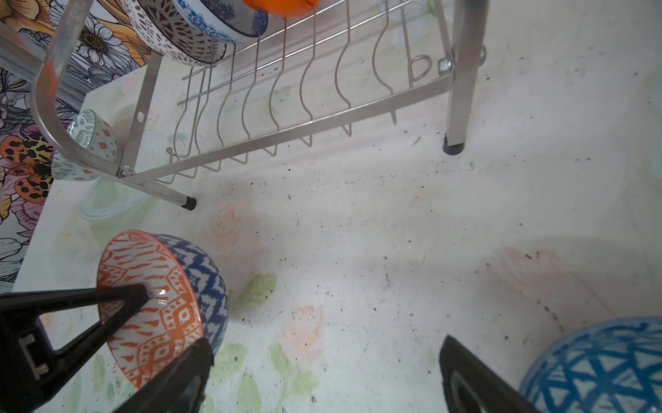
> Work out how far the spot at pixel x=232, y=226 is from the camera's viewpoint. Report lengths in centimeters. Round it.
27 cm
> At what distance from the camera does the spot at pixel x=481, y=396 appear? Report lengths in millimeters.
69 mm
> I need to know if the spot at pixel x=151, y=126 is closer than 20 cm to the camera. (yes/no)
no
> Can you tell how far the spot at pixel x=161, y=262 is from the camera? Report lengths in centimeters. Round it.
20 cm
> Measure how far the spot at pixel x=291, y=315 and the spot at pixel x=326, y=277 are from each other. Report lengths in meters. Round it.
0.05 m
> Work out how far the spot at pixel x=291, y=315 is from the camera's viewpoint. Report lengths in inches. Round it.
8 in
